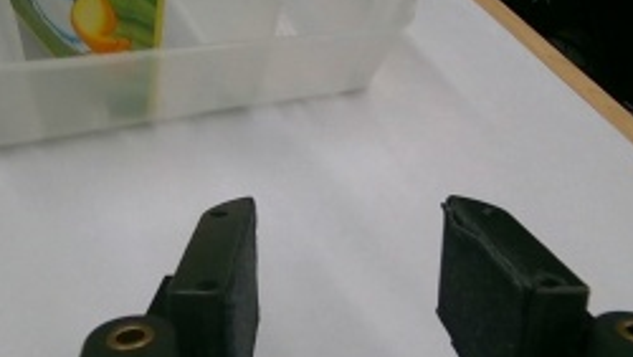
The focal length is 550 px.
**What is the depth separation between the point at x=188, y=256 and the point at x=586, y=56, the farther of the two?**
The point at x=586, y=56 sits 177.6 centimetres further back.

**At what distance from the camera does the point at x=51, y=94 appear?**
Depth: 20.8 centimetres.

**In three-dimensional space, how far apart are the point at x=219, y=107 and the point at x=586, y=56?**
approx 188.4 centimetres

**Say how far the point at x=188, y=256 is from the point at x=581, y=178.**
My estimate is 31.1 centimetres.

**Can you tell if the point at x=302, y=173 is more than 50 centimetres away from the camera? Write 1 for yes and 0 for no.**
0

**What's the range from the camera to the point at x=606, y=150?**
The point at x=606, y=150 sits about 36.3 centimetres away.

